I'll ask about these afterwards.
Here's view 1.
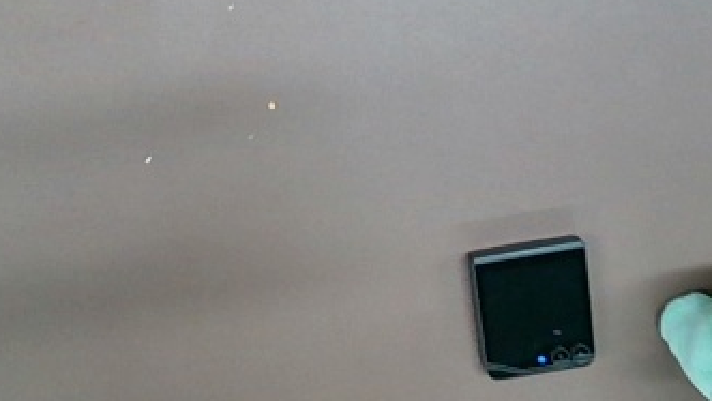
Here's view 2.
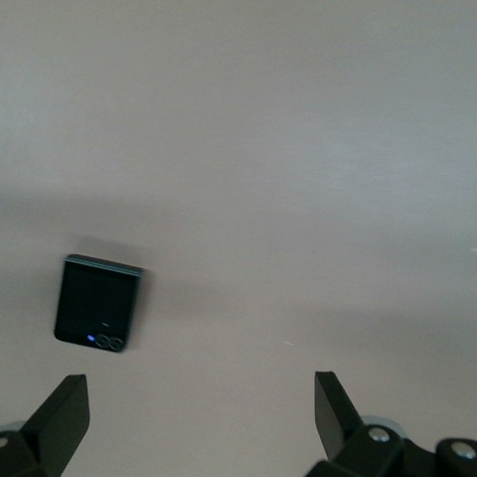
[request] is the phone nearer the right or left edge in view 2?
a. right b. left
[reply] b.
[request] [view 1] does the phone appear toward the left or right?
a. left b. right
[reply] b.
